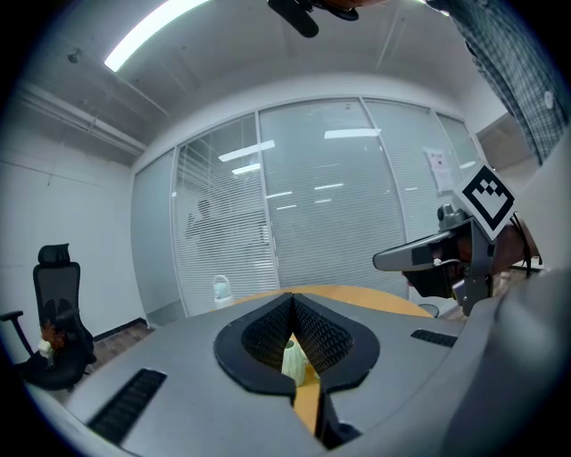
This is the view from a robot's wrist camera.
depth excess of pixel <253, 128> over pixel <359, 313>: 41 in
pixel <322, 230> distance from lens: 38 in
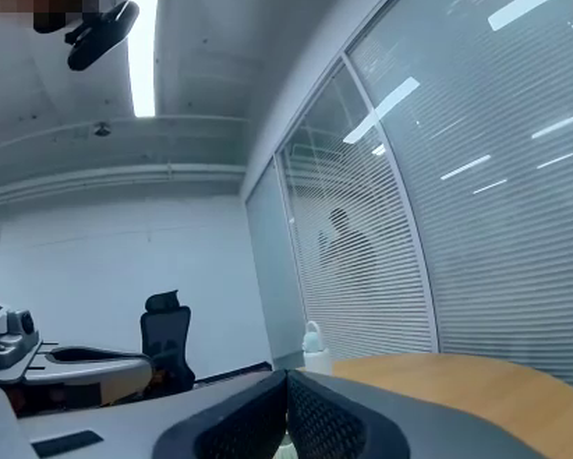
depth excess of pixel <234, 168> over pixel <480, 233>: 87 in
pixel <128, 162> distance from lens: 101 in
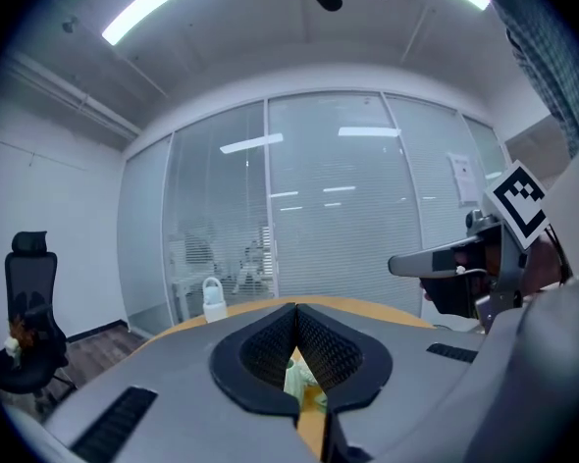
depth excess of pixel <276, 151> over pixel <368, 272>: 5 in
pixel <158, 234> distance from lens: 46 in
